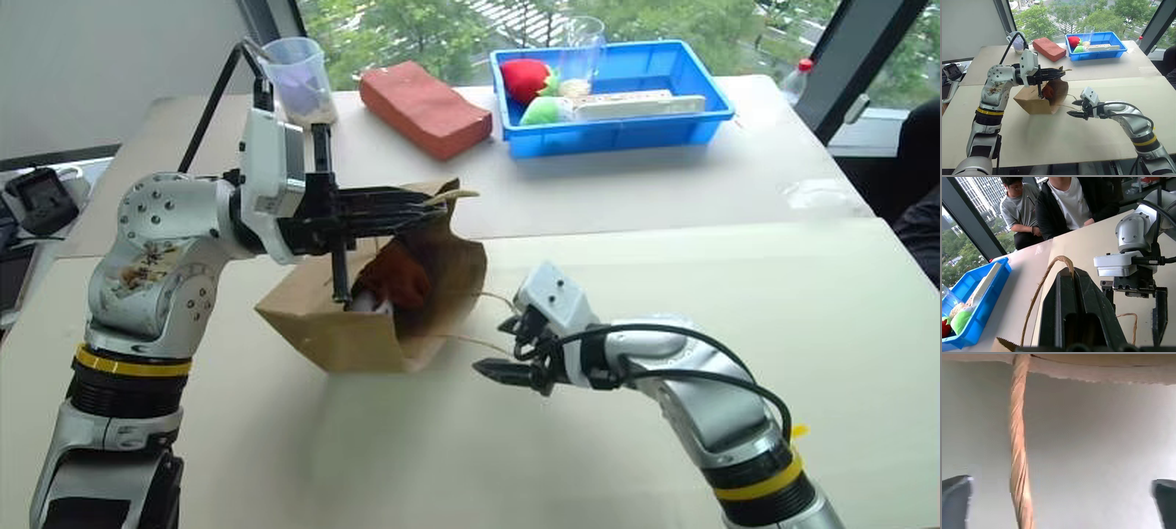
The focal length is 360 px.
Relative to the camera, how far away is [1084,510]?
15.4 centimetres

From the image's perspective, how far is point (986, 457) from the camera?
15.2 cm

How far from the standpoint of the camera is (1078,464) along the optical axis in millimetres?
162

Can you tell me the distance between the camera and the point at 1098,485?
15.9 centimetres

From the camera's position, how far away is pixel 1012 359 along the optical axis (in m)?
0.14

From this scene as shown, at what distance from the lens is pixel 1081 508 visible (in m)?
0.15

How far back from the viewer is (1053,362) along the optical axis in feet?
0.44

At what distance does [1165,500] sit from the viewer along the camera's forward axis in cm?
10.0
